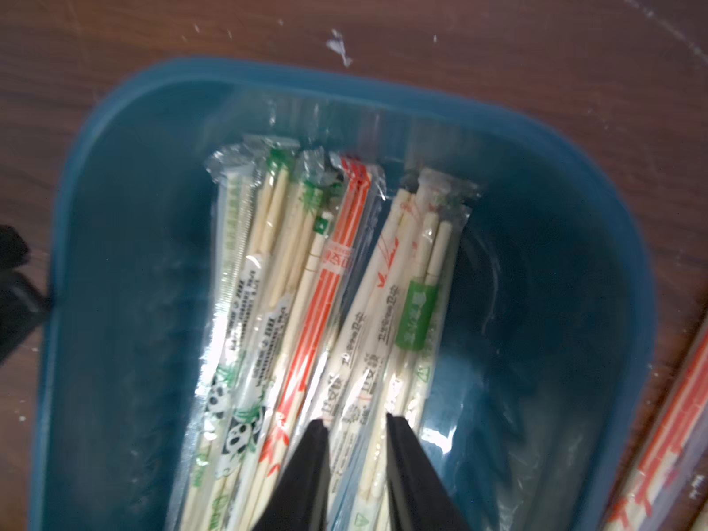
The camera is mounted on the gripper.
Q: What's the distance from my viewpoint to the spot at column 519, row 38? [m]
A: Maybe 0.14 metres.
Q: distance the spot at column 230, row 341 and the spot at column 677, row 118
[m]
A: They're about 0.22 metres apart.
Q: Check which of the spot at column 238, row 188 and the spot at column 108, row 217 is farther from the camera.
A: That would be the spot at column 238, row 188.
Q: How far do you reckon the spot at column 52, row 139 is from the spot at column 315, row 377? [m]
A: I get 0.21 metres.
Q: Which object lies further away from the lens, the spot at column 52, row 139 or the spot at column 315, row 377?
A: Probably the spot at column 52, row 139.
